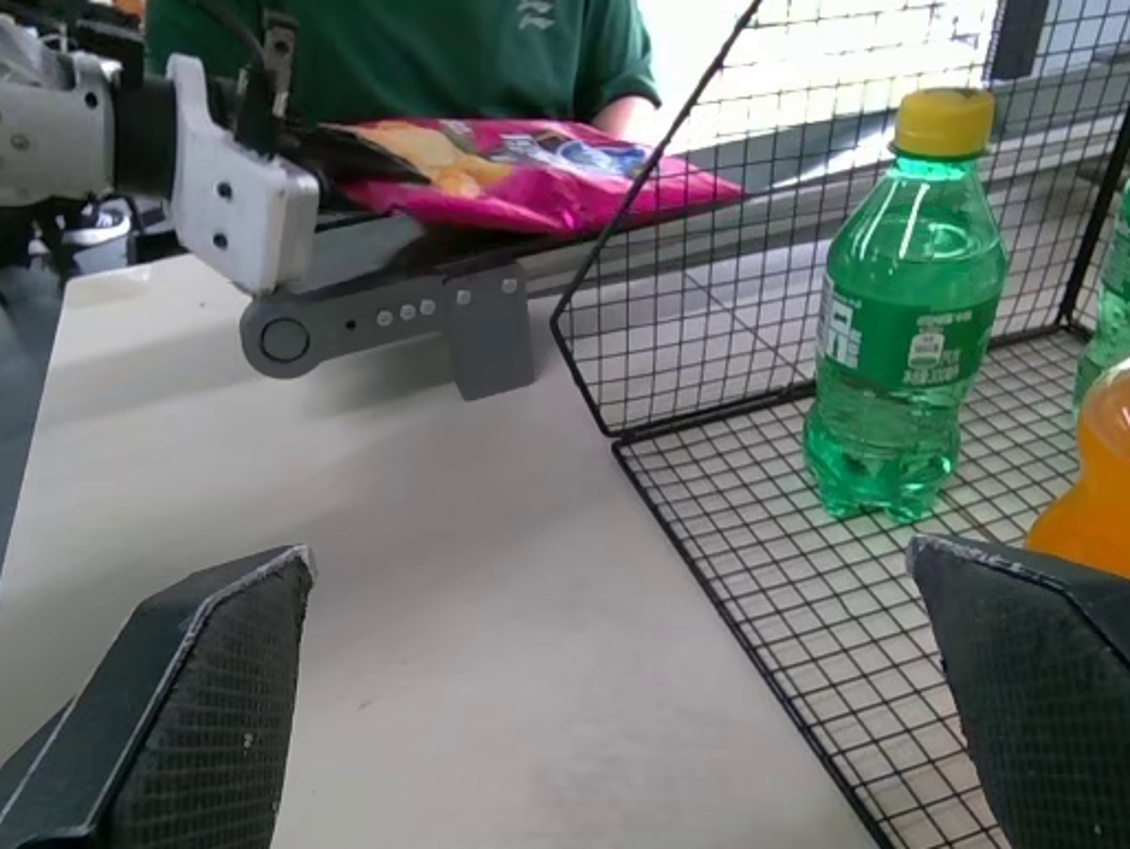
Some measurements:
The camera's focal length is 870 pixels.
The green bottle located at <915, 265> length (millimeters)? Answer: 153 mm
What's the grasp width for the green bottle located at <915, 265> (millimeters)? Answer: 59 mm
Which sits further from the lens, the magenta-pink snack bag or the green shirt? Answer: the green shirt
